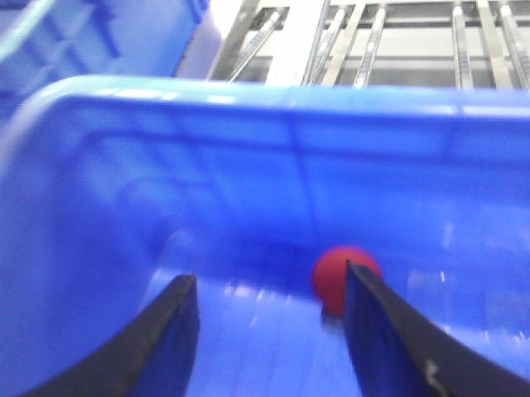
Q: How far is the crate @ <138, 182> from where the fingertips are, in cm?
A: The distance separating the crate @ <138, 182> from the fingertips is 17.7 centimetres.
